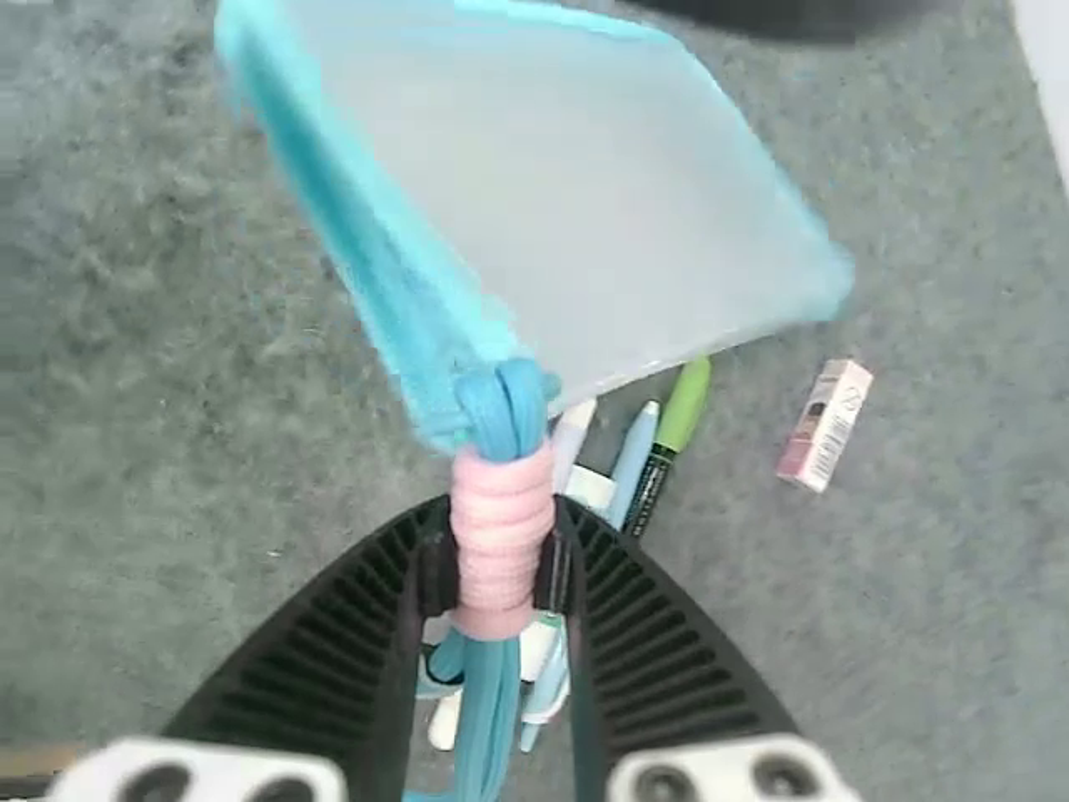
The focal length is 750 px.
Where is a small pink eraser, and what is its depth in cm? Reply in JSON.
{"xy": [807, 463], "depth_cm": 33.2}
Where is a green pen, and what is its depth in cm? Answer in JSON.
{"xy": [689, 396], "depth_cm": 31.6}
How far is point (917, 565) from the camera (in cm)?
37.1
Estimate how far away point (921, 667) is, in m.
0.372
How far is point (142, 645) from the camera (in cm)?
25.0
